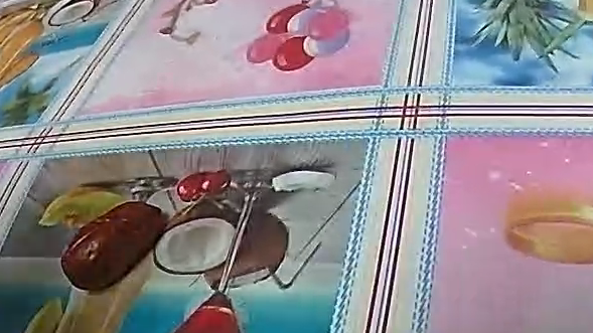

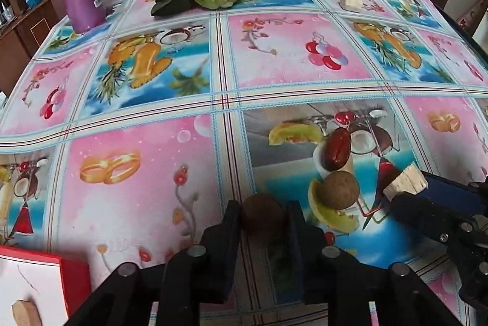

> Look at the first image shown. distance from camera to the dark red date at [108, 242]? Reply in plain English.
The dark red date at [108, 242] has a depth from the camera of 182 millimetres.
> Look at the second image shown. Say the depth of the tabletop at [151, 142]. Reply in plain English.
The camera depth at the tabletop at [151, 142] is 147 millimetres.
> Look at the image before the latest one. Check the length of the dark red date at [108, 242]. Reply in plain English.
At its longest, the dark red date at [108, 242] measures roughly 36 millimetres.
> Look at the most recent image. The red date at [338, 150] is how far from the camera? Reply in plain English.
The z-distance from the camera to the red date at [338, 150] is 135 millimetres.
